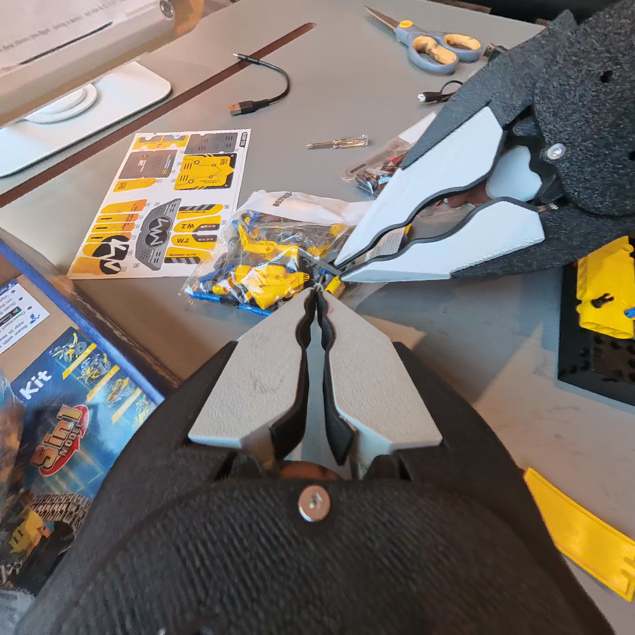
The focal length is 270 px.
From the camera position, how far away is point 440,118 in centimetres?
12.3

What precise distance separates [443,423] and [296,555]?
45 mm

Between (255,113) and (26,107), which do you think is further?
(255,113)

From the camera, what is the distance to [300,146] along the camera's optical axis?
27.2 centimetres

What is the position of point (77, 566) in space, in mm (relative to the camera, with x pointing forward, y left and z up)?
(45, 41, -42)

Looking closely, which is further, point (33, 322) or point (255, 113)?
point (255, 113)

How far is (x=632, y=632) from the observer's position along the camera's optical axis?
11.6 cm

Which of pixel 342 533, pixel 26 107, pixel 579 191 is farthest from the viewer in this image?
pixel 26 107

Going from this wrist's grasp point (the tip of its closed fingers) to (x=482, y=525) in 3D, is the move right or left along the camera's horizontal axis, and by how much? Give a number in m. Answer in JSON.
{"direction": "right", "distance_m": 0.030}

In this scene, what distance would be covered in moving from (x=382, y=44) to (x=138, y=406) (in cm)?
50.7

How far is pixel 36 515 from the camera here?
0.446 ft

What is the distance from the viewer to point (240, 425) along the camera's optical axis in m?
0.068

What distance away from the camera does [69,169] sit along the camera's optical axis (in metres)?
0.272

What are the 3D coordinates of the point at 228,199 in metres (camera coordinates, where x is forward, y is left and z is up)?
(0.244, 0.081, 0.108)

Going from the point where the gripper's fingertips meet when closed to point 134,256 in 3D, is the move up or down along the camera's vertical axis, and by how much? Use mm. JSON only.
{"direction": "up", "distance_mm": 36}

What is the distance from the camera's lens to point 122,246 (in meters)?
0.225

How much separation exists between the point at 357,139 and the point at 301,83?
0.136 metres

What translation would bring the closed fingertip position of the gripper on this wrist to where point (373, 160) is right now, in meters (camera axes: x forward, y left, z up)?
(0.106, -0.054, 0.137)

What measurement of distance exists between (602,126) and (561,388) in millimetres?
136

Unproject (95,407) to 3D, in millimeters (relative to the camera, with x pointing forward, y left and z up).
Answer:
(159, 133, -54)

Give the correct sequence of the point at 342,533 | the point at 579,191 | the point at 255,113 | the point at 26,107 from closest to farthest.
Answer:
the point at 342,533 < the point at 579,191 < the point at 26,107 < the point at 255,113

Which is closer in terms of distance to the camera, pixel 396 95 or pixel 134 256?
pixel 134 256

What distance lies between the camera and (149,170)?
26.6 cm

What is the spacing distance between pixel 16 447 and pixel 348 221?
0.735ft

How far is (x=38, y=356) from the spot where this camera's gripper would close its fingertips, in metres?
0.193

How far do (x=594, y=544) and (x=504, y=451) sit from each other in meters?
0.133

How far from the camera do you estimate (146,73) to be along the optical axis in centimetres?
34.7
